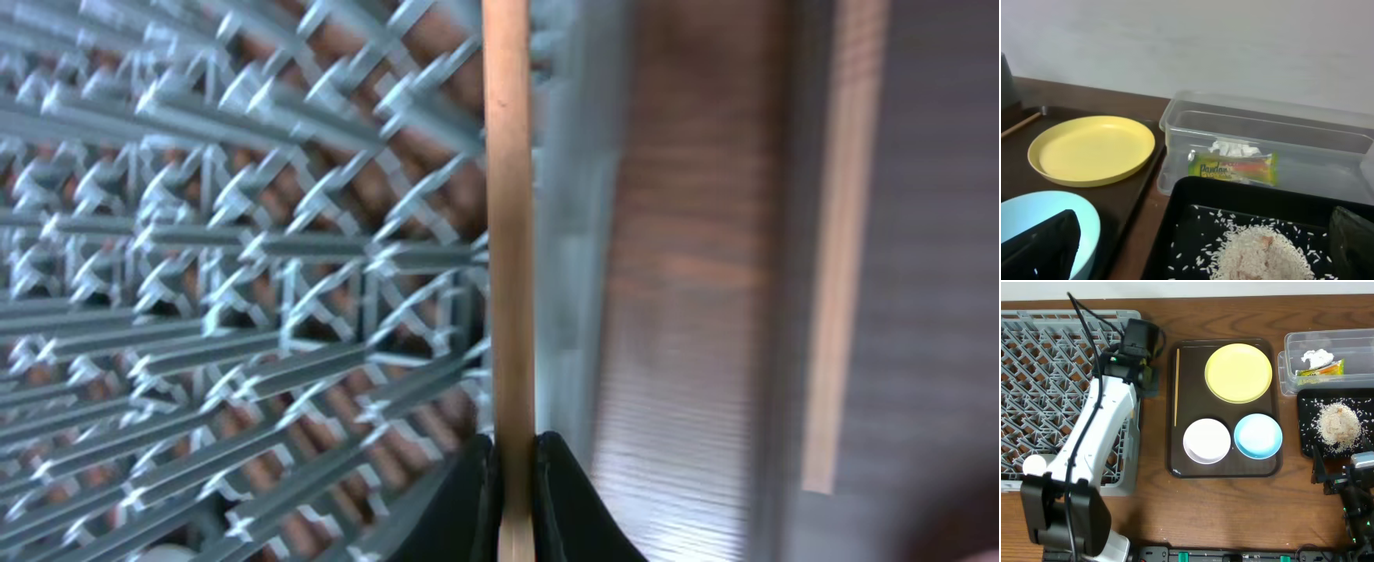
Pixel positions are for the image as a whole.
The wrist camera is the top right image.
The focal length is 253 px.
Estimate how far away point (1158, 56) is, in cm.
57.8
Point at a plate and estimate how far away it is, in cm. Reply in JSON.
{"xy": [1092, 149], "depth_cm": 40.3}
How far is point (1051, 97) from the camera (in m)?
0.575
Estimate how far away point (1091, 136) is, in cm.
43.5
